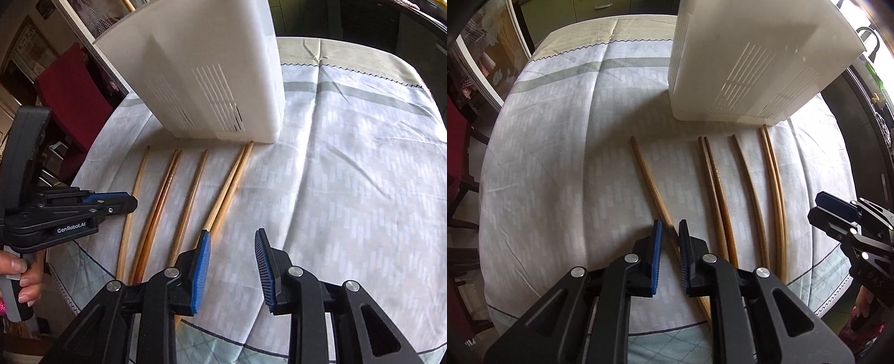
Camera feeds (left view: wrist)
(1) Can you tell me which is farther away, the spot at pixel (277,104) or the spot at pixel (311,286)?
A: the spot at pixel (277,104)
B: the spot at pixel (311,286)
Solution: A
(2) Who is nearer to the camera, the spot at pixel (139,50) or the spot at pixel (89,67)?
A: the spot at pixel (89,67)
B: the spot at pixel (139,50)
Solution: B
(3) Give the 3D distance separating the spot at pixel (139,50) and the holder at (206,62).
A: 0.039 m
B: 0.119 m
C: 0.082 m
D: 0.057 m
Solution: D
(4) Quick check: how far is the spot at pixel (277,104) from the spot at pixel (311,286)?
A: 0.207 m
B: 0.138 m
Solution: B
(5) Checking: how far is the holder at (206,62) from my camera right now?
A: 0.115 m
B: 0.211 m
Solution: A
